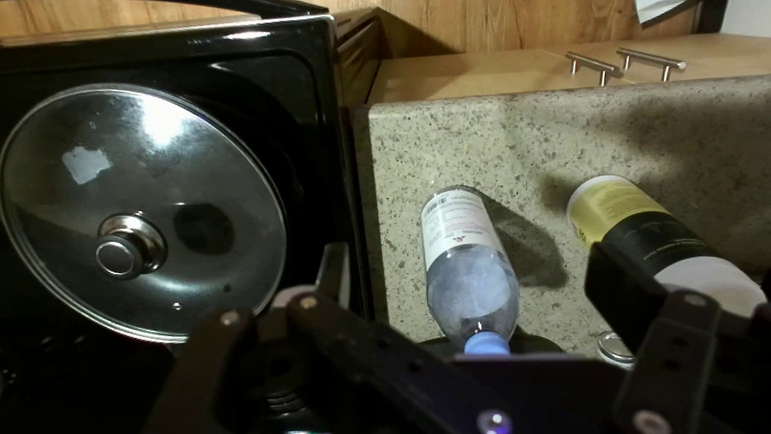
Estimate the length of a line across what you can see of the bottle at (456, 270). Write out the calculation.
True size ≈ 7.2 cm
Edge pixels: (426, 273), (511, 267)
Size in the image = √((511 − 426)² + (273 − 267)²) = 85 px
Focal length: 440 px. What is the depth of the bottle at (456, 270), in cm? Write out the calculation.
Distance = focal length × true size ÷ size in the image = 440 × 7.2 ÷ 85 = 37.3 cm
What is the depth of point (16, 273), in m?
0.609
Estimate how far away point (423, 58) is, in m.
1.157
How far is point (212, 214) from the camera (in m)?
0.462
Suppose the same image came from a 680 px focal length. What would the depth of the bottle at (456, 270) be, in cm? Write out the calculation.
Distance = focal length × true size ÷ size in the image = 680 × 7.2 ÷ 85 = 57.6 cm
